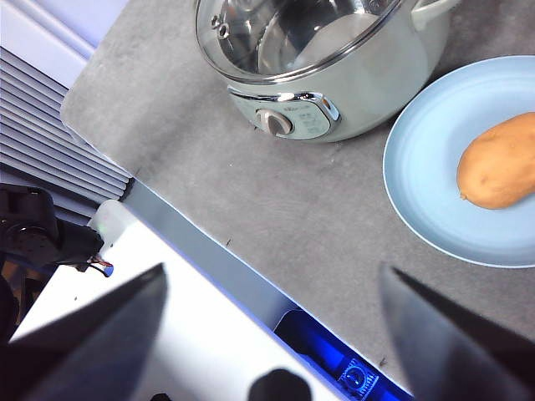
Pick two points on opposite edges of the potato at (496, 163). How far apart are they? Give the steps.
Real size ≈ 6.8 cm
Edge pixels: (496, 125), (496, 208)
Apparent size = 208 - 125 = 83 px
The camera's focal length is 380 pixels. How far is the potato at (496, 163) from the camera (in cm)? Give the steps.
Depth = focal length * real size / apparent size = 380 * 6.8 / 83 = 31.1 cm
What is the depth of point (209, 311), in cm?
45.8
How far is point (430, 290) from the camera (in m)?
0.11
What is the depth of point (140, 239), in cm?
54.8
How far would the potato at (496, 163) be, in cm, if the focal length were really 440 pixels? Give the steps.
Depth = focal length * real size / apparent size = 440 * 6.8 / 83 = 36.0 cm
